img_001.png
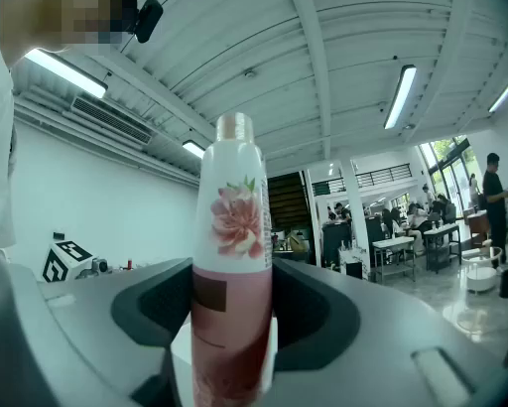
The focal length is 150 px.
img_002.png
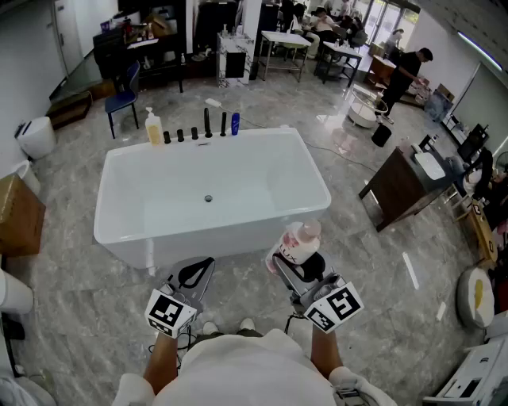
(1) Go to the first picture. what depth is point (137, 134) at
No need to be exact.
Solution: 1.7 m
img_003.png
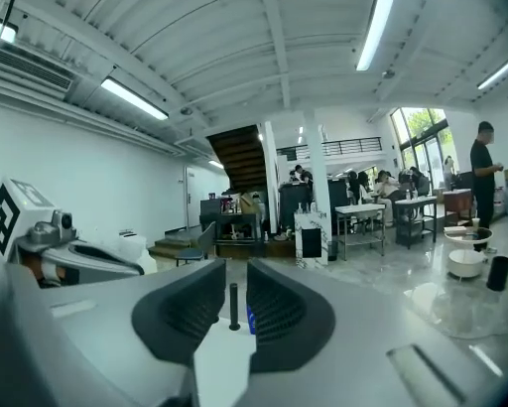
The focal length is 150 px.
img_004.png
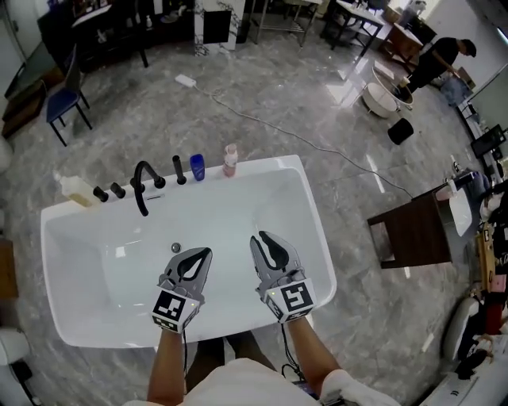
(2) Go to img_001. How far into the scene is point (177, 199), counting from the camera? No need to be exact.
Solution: 3.3 m
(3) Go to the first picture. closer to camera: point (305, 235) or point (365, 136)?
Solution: point (365, 136)
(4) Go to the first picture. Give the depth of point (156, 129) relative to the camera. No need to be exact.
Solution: 1.8 m
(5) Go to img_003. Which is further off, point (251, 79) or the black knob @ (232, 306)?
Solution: point (251, 79)
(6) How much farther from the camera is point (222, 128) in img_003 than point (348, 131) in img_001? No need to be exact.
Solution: 0.7 m
